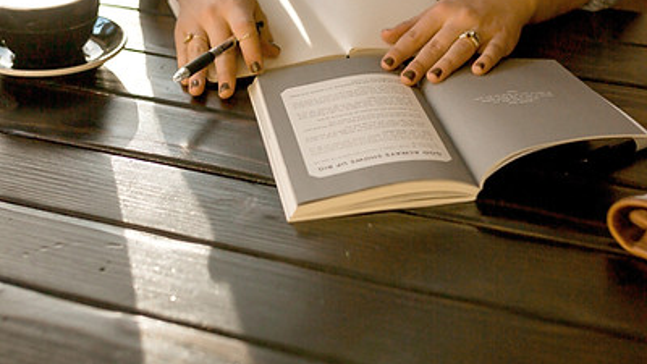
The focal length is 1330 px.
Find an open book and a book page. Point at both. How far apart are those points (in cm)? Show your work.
Open book: pixel (414, 130), depth: about 100.7 cm
Book page: pixel (521, 112), depth: about 102.5 cm
Offset across the image: about 8.4 cm
Depth offset = 102.5 - 100.7 = 1.8 cm
Distance = sqrt(offset across the image^2 + depth offset^2) = sqrt(8.4^2 + 1.8^2) = 8.6 cm
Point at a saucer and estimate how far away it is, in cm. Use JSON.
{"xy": [91, 52], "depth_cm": 113.3}
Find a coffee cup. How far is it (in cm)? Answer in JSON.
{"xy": [36, 13], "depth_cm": 106.5}
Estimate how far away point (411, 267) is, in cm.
90.8
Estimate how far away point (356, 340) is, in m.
0.854
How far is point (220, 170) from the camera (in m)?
0.988
